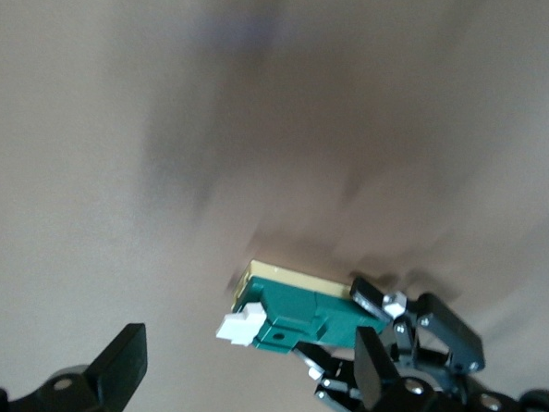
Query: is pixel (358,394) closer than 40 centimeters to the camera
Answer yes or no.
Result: Yes
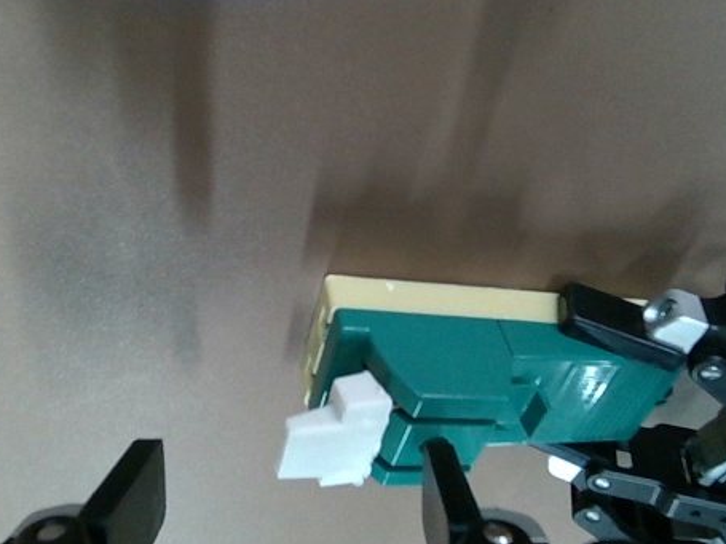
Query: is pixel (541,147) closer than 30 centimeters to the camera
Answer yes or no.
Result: Yes
